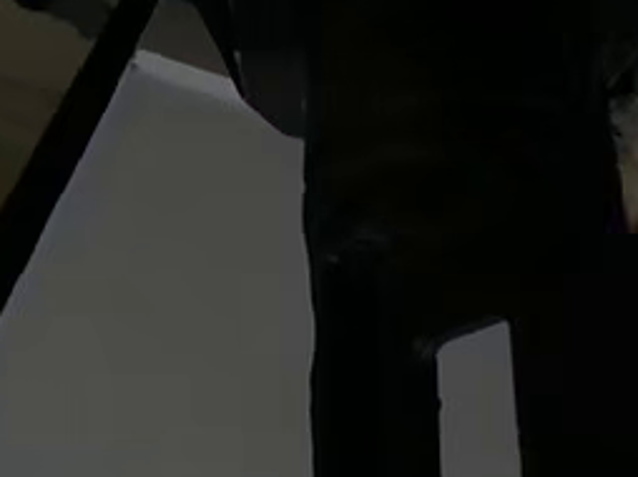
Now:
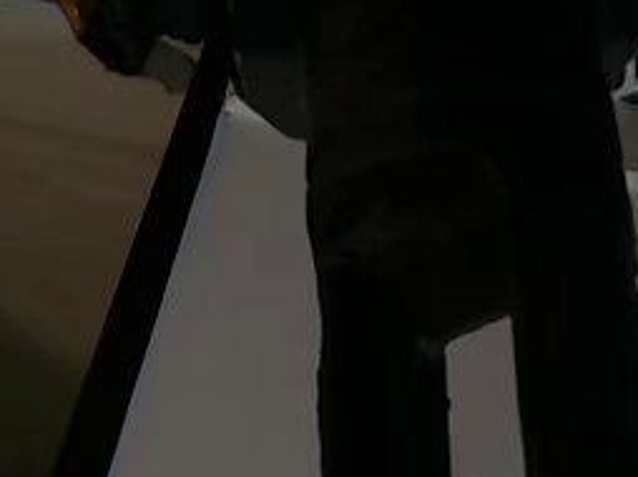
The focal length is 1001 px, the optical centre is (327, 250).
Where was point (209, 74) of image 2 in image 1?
[123, 22]
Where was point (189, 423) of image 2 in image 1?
[46, 367]
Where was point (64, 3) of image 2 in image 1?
out of view
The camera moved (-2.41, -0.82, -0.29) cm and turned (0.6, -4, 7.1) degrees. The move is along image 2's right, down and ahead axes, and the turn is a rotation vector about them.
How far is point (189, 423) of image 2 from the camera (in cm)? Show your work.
In image 1: (46, 367)
Lens distortion: small
Corrected for the turn = (46, 367) rotated by (-0.6, 4, -7.1) degrees = (136, 405)
Parallax in x = 136 − 189 = -53 px
Pixels from centre = 136 − 327 = -191 px
Depth = (focal length × move right − pixels from centre × move ahead) ÷ parallax = (1001 × (-2.41) − (-191) × (-0.29)) ÷ (-53) = (-2412.41 − 55.39) ÷ (-53) = -2467.8 ÷ (-53) = 46.6 cm
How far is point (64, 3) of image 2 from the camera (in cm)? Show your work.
In image 1: out of view, so can't triangulate
Depth by eye ≈ 48.5 cm
